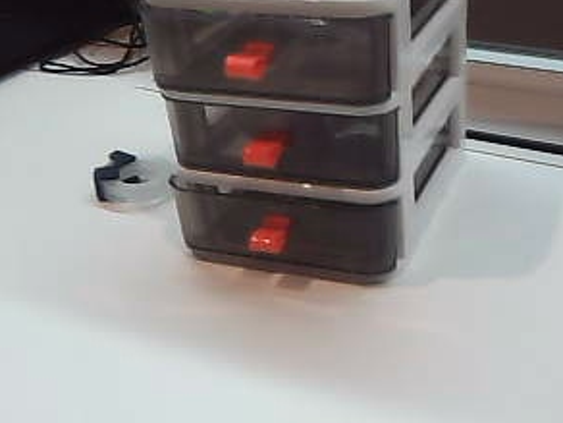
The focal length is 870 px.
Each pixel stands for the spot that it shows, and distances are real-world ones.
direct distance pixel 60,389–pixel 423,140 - 23cm
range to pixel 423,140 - 49cm
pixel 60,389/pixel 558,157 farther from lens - pixel 558,157
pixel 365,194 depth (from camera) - 45cm
